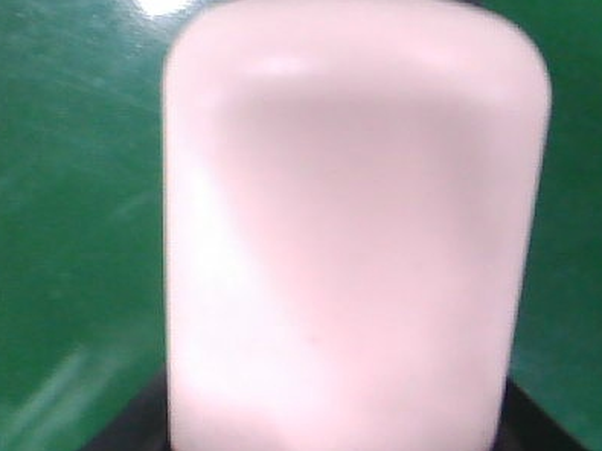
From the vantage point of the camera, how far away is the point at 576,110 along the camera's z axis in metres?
0.20

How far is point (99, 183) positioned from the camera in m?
0.22

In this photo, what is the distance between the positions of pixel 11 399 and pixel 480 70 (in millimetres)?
211

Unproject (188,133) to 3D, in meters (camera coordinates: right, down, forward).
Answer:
(-0.012, -0.010, 0.081)

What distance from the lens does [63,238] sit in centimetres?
22.2

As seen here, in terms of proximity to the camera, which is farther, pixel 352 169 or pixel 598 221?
pixel 598 221

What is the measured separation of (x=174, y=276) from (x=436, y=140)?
3.7cm

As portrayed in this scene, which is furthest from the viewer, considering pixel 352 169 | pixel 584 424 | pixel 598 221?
pixel 584 424

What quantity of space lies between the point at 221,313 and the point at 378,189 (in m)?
0.02

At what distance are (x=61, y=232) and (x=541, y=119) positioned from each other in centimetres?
17.0

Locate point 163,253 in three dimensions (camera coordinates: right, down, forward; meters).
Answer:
(-0.040, 0.008, 0.220)

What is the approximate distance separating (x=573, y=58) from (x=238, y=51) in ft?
0.47

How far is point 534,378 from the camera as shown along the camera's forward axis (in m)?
0.22

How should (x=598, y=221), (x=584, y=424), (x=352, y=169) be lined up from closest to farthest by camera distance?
(x=352, y=169)
(x=598, y=221)
(x=584, y=424)

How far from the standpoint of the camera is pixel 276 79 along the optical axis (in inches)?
2.92

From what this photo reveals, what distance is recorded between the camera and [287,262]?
8.0 cm

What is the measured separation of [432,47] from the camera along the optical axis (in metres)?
0.07

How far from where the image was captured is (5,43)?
0.21 m

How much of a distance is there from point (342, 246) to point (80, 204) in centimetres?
15.6

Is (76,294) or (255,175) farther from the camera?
(76,294)

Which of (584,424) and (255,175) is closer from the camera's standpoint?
(255,175)

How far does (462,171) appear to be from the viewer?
7.7 centimetres

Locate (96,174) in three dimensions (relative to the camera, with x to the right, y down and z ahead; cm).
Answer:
(-5.8, -1.4, 21.5)
